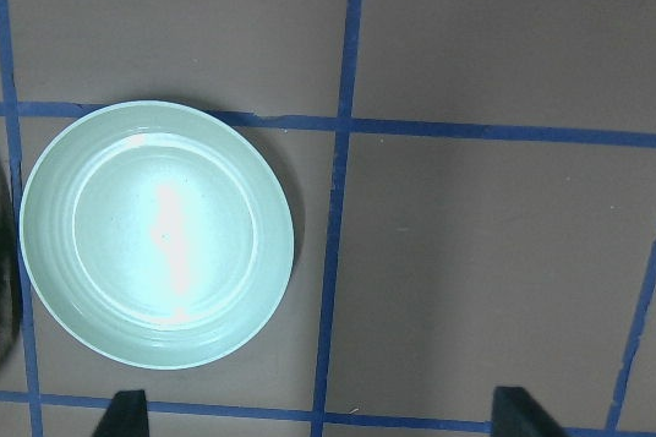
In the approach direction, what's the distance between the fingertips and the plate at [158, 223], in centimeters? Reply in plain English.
The approach-axis offset between the TCP and the plate at [158, 223] is 27 centimeters.

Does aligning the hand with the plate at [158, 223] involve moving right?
no

